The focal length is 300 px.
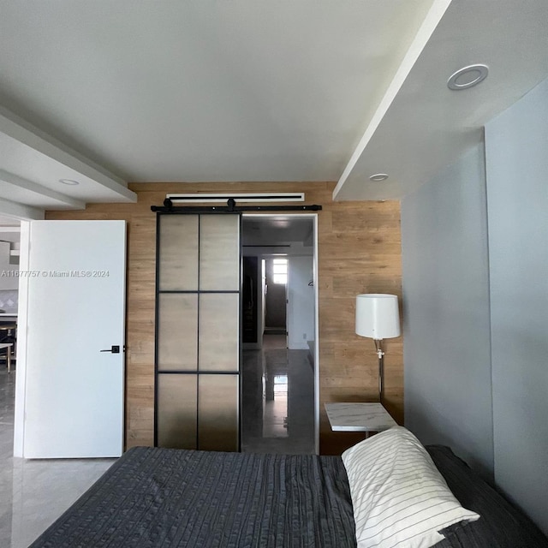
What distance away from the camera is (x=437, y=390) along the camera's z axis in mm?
2100

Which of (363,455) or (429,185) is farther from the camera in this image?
(429,185)

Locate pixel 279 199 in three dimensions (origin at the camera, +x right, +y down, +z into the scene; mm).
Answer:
(53, -705, 2850)

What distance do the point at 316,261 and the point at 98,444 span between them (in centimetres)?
265

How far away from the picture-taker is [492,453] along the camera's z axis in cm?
152

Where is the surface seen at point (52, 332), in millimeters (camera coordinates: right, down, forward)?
(-2083, 552, 2816)

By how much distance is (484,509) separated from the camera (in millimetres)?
1132

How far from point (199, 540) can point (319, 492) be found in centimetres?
57

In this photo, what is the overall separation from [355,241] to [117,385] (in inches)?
103

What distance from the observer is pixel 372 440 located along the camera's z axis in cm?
155

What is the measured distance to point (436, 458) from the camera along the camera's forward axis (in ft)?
5.02

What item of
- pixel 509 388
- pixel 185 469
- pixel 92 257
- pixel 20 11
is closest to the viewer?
pixel 20 11

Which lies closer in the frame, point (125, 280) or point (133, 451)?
point (133, 451)

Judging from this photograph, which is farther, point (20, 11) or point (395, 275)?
point (395, 275)

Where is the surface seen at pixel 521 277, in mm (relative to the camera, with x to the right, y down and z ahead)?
(1003, 16, 1215)

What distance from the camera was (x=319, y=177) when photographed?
9.14ft

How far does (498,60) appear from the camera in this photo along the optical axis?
99cm

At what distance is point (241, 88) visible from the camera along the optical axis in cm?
148

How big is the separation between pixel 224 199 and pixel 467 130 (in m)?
2.01

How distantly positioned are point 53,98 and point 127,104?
35 cm

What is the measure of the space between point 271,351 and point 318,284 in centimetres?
474

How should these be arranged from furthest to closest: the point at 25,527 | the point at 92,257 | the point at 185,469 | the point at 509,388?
the point at 92,257 → the point at 25,527 → the point at 185,469 → the point at 509,388

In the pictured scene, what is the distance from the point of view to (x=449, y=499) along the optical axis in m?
1.04
